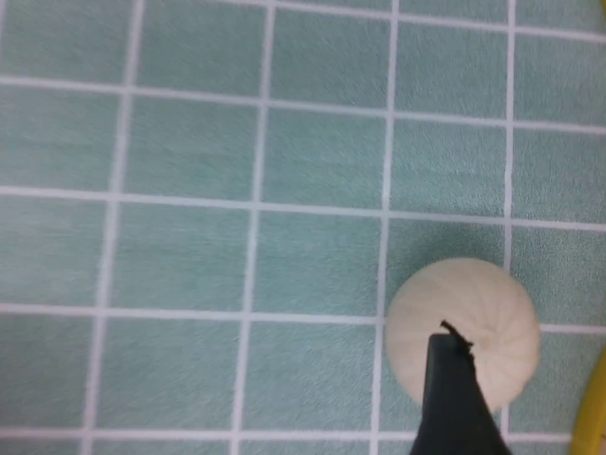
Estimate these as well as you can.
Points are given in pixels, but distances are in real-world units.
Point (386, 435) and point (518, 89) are 14.2 cm apart.
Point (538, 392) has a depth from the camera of 20.5 cm.
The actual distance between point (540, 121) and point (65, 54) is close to 18.0 cm.
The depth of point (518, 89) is 22.3 cm.
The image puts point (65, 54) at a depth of 21.3 cm.
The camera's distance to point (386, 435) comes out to 19.9 cm.
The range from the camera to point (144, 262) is 20.2 cm.
